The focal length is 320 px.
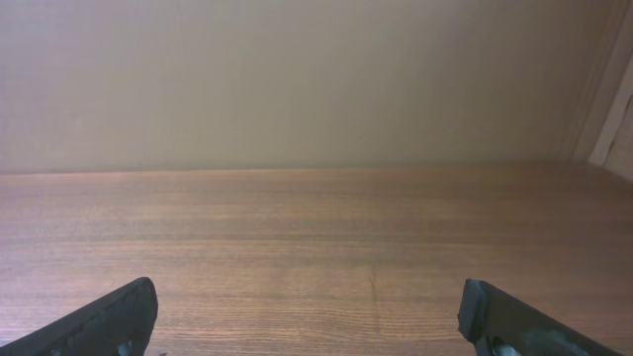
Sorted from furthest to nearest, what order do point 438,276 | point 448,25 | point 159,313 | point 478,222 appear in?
point 448,25 > point 478,222 > point 438,276 > point 159,313

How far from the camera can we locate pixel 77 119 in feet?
2.006

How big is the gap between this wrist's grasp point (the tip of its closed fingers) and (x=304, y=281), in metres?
0.272

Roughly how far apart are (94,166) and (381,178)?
57.6cm

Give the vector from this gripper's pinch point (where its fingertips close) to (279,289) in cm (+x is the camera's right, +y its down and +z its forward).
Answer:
(-3.6, 8.6, 25.0)

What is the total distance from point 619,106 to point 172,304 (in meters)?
0.773

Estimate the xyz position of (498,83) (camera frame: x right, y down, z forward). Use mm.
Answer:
(337, -169, 578)

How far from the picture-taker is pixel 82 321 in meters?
0.065

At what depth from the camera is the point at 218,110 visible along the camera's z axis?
604 mm

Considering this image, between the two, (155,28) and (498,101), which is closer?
(155,28)

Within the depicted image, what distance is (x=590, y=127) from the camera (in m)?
0.610

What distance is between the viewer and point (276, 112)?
0.606m

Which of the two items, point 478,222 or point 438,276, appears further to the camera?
point 478,222

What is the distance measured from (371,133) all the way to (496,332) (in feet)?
1.840

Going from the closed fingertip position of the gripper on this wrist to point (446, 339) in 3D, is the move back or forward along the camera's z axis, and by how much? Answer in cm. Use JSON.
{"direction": "forward", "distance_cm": 19.1}

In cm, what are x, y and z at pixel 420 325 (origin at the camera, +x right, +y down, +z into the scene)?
(10.1, 14.0, 29.9)

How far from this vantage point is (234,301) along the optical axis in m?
0.332

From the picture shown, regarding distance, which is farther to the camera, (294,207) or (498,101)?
(498,101)

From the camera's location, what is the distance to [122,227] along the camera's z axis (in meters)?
0.460

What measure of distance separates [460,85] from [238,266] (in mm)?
491

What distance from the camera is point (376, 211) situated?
0.484 metres

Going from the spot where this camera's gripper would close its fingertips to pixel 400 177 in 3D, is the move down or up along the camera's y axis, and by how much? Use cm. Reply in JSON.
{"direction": "up", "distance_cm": 3.4}

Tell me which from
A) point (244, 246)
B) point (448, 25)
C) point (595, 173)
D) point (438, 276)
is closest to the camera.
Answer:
point (438, 276)

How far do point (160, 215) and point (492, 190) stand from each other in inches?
21.04

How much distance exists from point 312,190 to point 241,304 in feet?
0.842

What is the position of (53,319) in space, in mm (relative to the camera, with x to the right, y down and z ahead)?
(-258, 142, 315)

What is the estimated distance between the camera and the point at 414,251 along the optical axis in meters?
0.396
